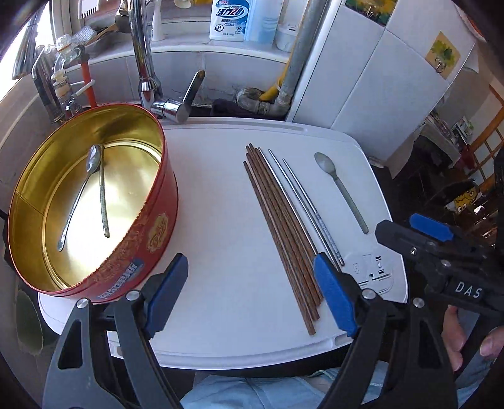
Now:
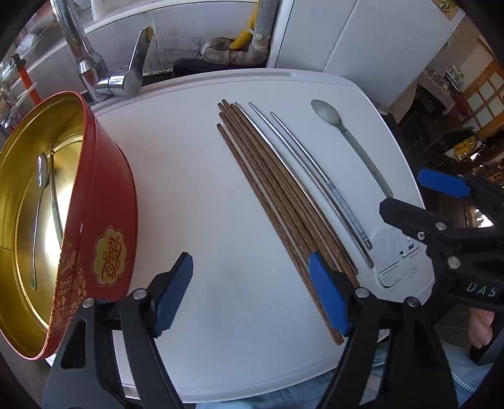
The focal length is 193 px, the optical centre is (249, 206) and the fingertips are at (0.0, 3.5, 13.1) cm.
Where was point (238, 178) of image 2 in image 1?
[254, 202]
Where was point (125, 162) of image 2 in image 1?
[174, 175]
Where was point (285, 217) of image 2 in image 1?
[281, 232]
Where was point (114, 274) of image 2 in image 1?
[156, 245]
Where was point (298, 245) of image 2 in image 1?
[288, 252]
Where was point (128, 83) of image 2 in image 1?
[180, 112]
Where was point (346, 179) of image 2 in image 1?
[332, 214]
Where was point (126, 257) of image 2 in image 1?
[164, 238]
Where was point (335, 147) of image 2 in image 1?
[327, 190]
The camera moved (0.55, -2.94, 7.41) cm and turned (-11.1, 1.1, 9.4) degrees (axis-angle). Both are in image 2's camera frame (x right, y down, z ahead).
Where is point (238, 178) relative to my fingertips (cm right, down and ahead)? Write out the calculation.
In image 1: (254, 202)
Lens distortion: small
Without the rotation = (254, 202) rotated by (11.1, -1.1, -9.4) degrees = (247, 164)
Disparity in y = 164 − 178 = -14 px
Pixels from centre = 164 − 206 = -42 px
Depth = (focal length × move down − pixels from centre × move ahead) / disparity = (193 × (-2.94) − (-42) × 7.41) / (-14) = (-567.42 − (-311.22)) / (-14) = -256.2 / (-14) = 18.3 cm
Right of the camera = (x − centre x) × depth / focal length = (238 − 249) × 18.3 / 193 = -1.0 cm
Down from the camera = (y − centre y) × depth / focal length = (178 − 206) × 18.3 / 193 = -2.7 cm
From the fingertips = (right, down, depth) − fingertips = (-1.0, -2.7, 18.3) − (0.0, 3.5, 13.1) = (-1.0, -6.2, 5.2) cm
Between the fingers? no
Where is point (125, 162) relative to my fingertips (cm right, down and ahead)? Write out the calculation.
In image 1: (174, 175)
Lens distortion: too large to triangulate
Depth by eye ≈ 16.4 cm
Right of the camera ≈ -12.7 cm
Down from the camera ≈ -4.5 cm
From the fingertips = (right, down, depth) − fingertips = (-12.7, -4.5, 16.4) − (0.0, 3.5, 13.1) = (-12.7, -8.0, 3.3) cm
Between the fingers? no
